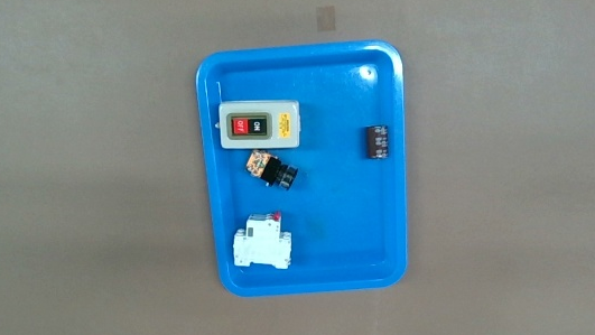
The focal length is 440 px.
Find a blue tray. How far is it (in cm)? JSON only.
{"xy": [343, 207], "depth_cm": 62.0}
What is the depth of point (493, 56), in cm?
56.9
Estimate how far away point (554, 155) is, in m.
0.600
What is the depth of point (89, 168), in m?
0.607
